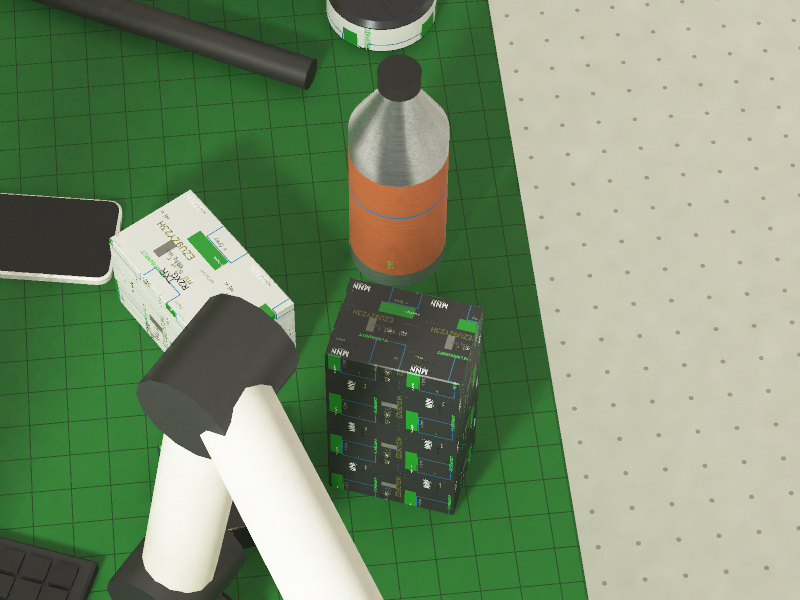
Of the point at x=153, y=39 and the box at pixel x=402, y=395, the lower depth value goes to the box at pixel x=402, y=395.
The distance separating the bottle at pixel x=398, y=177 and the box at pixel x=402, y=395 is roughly 0.6 ft.
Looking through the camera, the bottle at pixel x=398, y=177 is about 5.8 ft away.
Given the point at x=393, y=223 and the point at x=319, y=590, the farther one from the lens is the point at x=393, y=223.
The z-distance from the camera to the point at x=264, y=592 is 5.7 ft.
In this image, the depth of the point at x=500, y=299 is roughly 6.2 ft.
